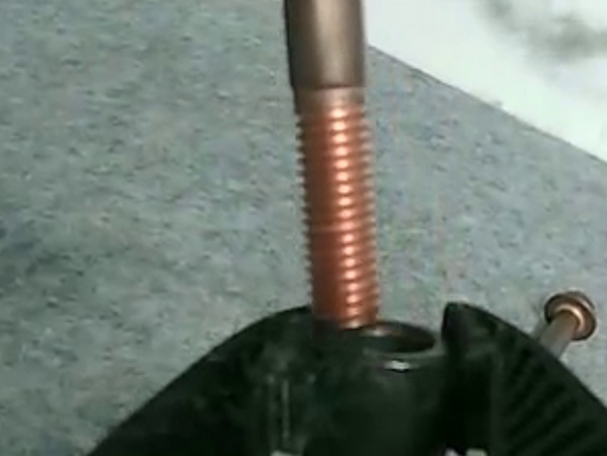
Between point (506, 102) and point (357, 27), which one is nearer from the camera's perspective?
point (357, 27)

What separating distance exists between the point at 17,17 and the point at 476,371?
17.63 inches

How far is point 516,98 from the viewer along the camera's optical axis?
1.628 ft

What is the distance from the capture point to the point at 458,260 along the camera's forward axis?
14.95 inches

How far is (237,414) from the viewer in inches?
4.25

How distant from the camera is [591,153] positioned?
48.2 cm

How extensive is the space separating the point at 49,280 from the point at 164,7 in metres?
0.255

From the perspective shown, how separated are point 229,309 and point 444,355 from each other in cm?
24.0

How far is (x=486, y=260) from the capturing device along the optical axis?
15.09 inches

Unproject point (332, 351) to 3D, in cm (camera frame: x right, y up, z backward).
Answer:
(0.4, -1.5, -11.6)

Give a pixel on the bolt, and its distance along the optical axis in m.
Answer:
(332, 155), 0.123 m

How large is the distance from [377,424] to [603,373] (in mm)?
253

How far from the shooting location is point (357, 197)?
0.408 ft

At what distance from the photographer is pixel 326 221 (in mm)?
123

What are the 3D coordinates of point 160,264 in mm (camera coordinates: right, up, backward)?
(-54, -14, -368)

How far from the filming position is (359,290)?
11.9 cm

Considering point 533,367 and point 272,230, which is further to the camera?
point 272,230
